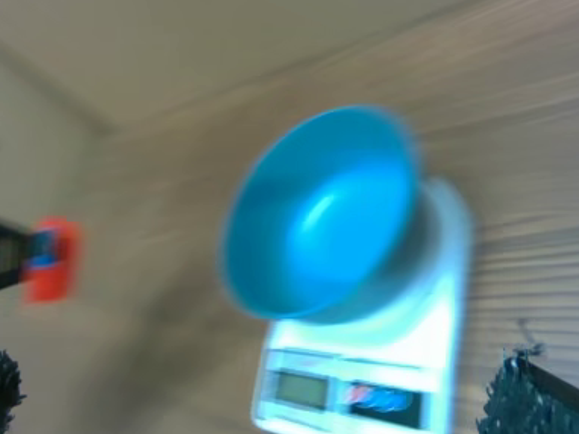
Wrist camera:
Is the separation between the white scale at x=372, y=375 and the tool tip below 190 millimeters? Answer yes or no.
no
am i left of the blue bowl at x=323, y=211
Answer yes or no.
yes
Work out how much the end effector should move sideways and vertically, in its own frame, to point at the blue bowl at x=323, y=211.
right: 56 millimeters, down: 115 millimeters
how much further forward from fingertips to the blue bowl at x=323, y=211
~314 millimeters
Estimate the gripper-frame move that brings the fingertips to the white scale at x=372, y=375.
right: 79 millimeters, down: 181 millimeters, forward: 190 millimeters
